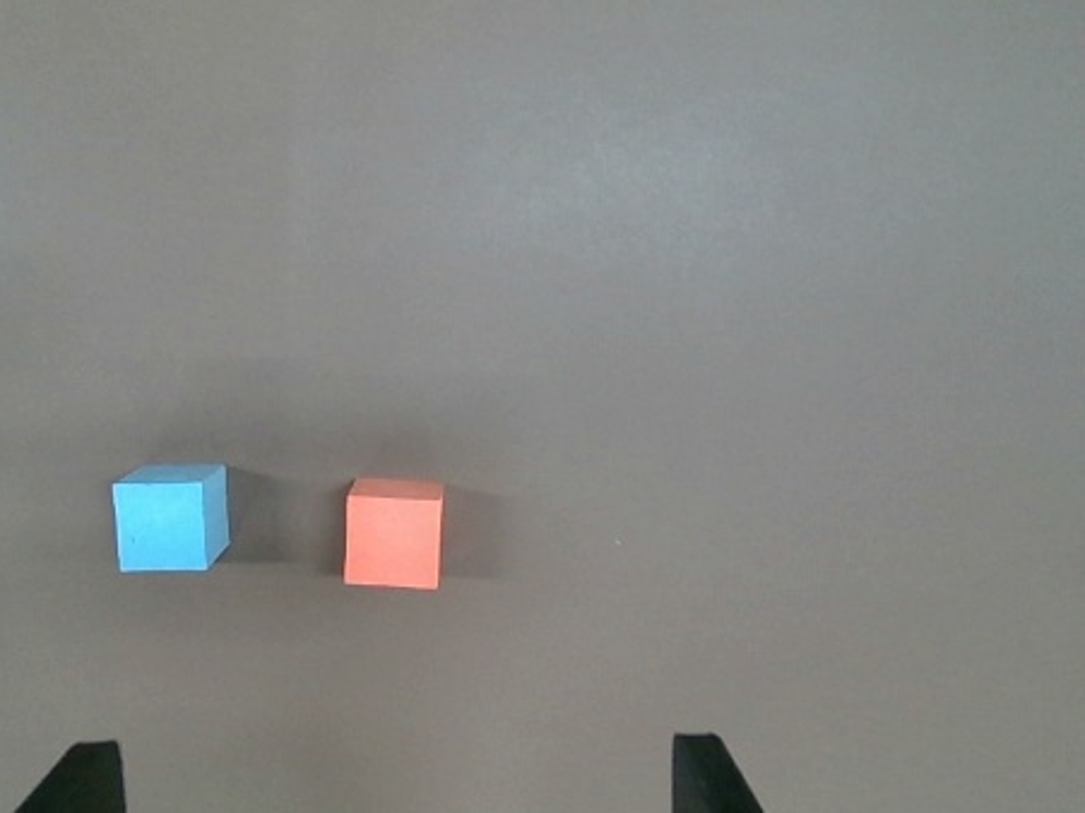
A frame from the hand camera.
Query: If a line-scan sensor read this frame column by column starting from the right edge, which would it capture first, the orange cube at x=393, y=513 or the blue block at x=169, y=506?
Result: The orange cube.
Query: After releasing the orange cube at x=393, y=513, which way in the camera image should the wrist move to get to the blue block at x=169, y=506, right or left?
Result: Left.
